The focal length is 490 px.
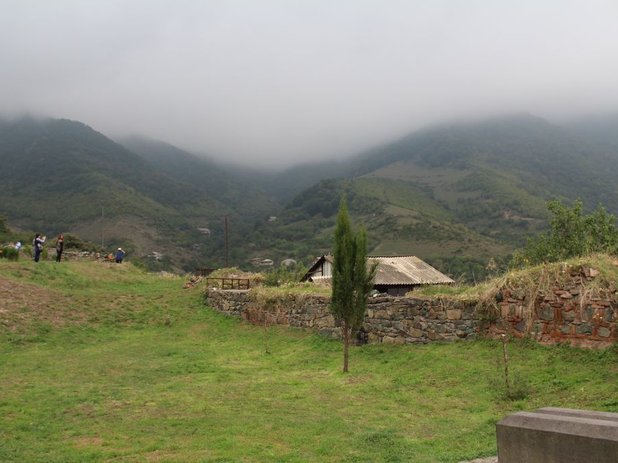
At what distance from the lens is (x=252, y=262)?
75.0 meters

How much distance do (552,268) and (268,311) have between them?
1169 centimetres

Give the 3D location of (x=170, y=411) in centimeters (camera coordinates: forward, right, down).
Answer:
(946, -270, 352)

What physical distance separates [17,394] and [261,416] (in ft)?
18.0

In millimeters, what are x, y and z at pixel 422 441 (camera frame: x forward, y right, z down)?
(7669, 1774, 3280)

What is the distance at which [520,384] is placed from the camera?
9.37 meters

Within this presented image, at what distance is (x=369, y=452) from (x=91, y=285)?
22274mm

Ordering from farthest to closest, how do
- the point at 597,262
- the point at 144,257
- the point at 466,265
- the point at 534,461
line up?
the point at 144,257
the point at 466,265
the point at 597,262
the point at 534,461

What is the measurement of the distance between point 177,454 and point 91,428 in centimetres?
231

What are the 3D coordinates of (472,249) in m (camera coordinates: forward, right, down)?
(62.49, 20.69, 2.34)

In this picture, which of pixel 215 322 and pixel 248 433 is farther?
pixel 215 322

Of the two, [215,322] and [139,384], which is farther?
[215,322]

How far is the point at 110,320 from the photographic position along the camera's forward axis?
830 inches

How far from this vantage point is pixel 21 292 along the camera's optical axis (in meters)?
20.5

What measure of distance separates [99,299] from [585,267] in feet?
66.9

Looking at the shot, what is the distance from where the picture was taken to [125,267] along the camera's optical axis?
3294cm

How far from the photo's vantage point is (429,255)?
6163 cm

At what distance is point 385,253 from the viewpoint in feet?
215

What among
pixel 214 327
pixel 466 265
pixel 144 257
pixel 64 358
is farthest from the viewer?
pixel 144 257

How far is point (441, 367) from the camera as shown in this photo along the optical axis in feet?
38.5

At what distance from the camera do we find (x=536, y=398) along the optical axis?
9.09 metres

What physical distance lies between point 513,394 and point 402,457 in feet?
10.9
